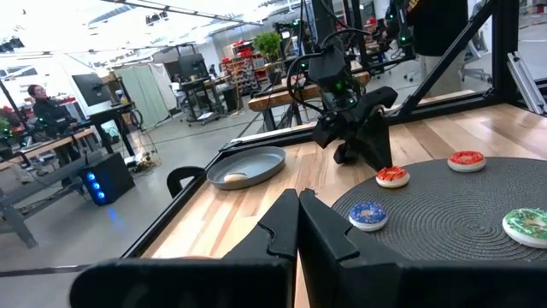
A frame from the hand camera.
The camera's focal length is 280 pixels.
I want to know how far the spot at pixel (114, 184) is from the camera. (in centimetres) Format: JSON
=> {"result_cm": 328.6}
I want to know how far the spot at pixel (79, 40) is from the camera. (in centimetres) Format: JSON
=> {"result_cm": 449.5}
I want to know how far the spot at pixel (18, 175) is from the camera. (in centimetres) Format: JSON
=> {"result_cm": 296.9}
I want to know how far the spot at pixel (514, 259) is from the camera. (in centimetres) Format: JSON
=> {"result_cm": 27.5}
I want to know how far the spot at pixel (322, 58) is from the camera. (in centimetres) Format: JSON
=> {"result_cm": 49.6}
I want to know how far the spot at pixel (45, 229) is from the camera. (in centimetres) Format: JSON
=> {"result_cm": 305.7}
